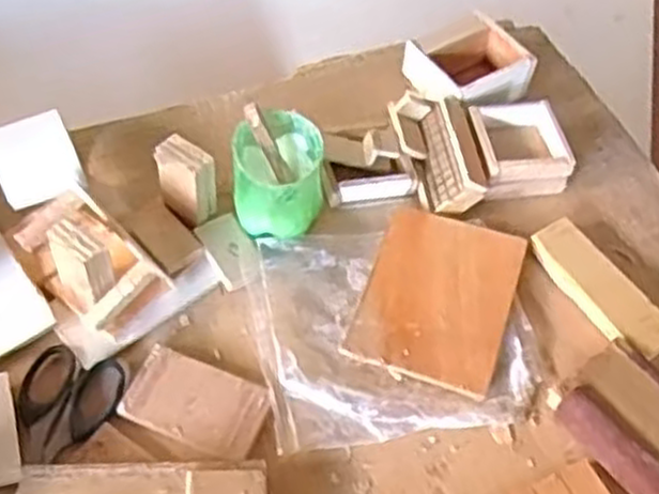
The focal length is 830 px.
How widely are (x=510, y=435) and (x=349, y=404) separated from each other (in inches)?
3.69

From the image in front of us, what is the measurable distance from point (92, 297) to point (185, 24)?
0.565 metres

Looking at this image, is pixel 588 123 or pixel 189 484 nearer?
pixel 189 484

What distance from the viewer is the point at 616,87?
43.81 inches

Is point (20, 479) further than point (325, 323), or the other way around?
point (325, 323)

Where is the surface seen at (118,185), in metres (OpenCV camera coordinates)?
(-0.145, -0.042, 0.563)

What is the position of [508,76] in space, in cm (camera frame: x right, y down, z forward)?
(13.0, -12.4, 60.7)

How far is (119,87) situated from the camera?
0.949 metres

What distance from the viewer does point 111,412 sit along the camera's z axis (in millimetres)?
460

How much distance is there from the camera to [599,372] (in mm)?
481

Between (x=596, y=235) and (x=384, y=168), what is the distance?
148 millimetres

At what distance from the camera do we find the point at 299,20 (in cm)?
98.2

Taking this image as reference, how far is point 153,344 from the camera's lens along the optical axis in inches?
19.28

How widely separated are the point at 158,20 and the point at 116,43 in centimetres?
5.6

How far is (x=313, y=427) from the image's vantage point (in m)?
0.463

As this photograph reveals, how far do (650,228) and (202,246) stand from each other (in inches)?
11.79

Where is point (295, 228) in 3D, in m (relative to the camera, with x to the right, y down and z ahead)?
(-0.021, -0.012, 0.521)

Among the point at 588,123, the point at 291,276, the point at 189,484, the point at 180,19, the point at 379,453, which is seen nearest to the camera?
the point at 189,484

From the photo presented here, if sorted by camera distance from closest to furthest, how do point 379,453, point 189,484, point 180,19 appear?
point 189,484
point 379,453
point 180,19

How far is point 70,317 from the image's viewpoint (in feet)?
1.605

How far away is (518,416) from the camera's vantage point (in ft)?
1.580

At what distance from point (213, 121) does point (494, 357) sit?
0.890ft

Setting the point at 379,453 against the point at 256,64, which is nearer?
the point at 379,453
